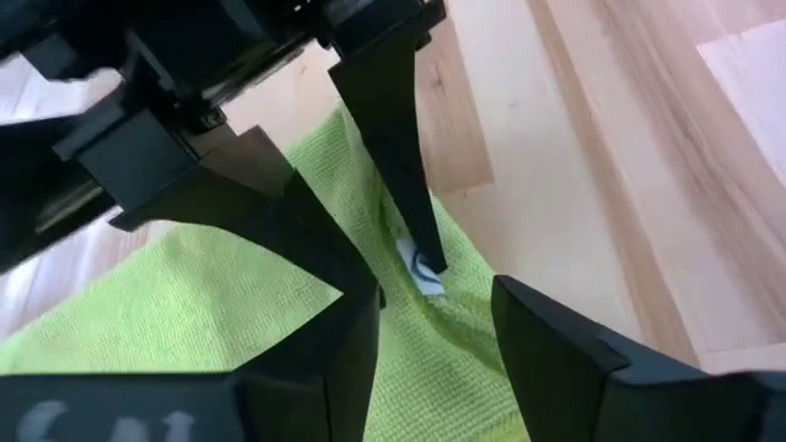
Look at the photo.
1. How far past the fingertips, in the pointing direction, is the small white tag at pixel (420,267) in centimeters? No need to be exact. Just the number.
3
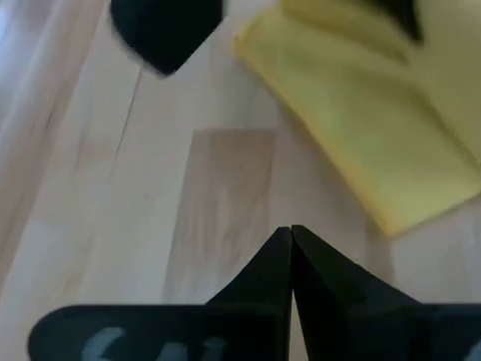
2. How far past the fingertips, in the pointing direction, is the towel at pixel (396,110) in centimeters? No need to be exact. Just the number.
6
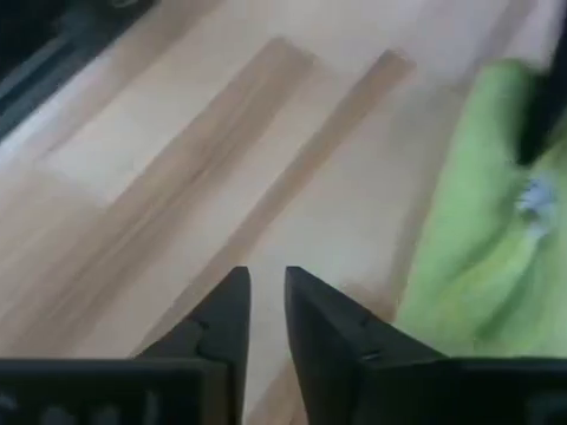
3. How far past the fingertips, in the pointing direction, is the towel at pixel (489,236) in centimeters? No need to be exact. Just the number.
4
